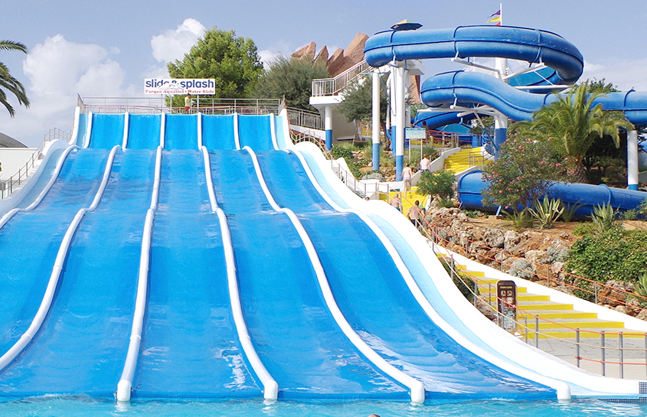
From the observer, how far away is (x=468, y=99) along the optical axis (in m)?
30.1

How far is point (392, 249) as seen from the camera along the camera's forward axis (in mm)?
17746

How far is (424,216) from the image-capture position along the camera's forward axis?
75.9 feet

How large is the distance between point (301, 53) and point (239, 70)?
9393 millimetres

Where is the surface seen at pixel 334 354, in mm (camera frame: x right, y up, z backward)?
(161, -2435, -13156)

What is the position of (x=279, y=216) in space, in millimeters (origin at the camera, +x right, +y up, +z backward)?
(-1148, -216, -20053)

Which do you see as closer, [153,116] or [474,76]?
[474,76]

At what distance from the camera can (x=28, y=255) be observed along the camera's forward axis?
16.3 meters

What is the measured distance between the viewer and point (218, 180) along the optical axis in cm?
2658

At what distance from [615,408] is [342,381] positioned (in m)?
3.78

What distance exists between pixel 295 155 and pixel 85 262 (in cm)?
1515

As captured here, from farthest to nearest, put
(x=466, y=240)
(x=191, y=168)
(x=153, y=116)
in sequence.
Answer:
1. (x=153, y=116)
2. (x=191, y=168)
3. (x=466, y=240)

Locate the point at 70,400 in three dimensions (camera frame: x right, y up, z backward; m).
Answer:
(-3.63, -2.77, -10.76)

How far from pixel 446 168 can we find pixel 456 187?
4287mm

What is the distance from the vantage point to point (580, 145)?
25164mm

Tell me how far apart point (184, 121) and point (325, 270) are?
20.4 meters

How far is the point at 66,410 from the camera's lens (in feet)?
33.7

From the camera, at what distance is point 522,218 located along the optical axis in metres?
23.3

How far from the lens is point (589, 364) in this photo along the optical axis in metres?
14.1

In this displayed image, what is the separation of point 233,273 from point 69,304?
11.3ft

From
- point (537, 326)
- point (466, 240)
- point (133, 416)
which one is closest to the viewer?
point (133, 416)

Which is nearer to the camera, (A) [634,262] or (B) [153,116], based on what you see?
(A) [634,262]

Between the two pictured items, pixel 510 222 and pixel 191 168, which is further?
pixel 191 168
